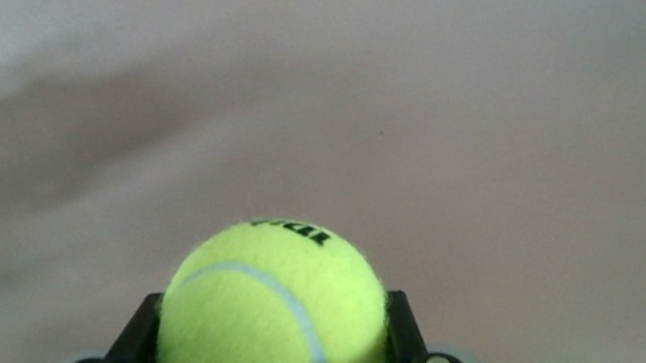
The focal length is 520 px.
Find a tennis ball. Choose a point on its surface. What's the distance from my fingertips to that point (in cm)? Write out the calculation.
Where the fingertips would meet: pixel (275, 312), depth ~ 16.4 cm
Tennis ball: pixel (272, 332), depth ~ 11.6 cm
Forward = object depth - fingertip depth = 11.6 - 16.4 = -4.8 cm
Right of the fingertips ~ 0.3 cm
Down from the fingertips ~ -1.3 cm
Distance = sqrt(forward**2 + right**2 + down**2) = sqrt((-4.8)**2 + 0.3**2 + (-1.3)**2) = 5.0 cm
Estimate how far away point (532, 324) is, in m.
0.541
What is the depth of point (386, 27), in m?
0.465
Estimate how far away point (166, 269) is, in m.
0.550
